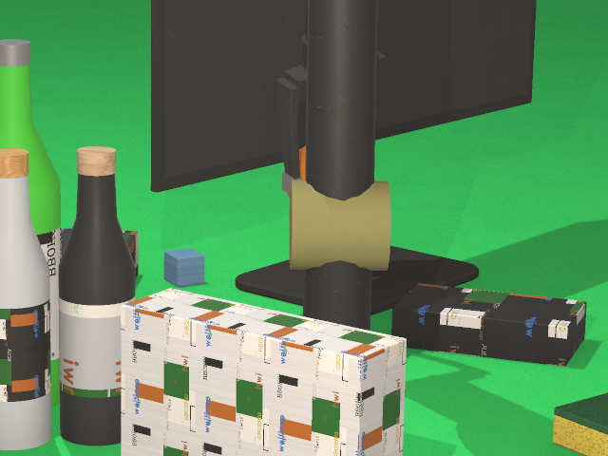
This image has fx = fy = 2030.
<question>What's the depth to the monitor located at (260,40)?</question>
<answer>about 6.2 feet</answer>
<question>Which one's further back, the bottle located at (93,306) or point (351,418)?</question>
<answer>the bottle located at (93,306)</answer>
<question>Please report how much more distance separates the camera from the cube located at (183,267) than from point (353,256).</question>
<answer>about 1.7 feet</answer>
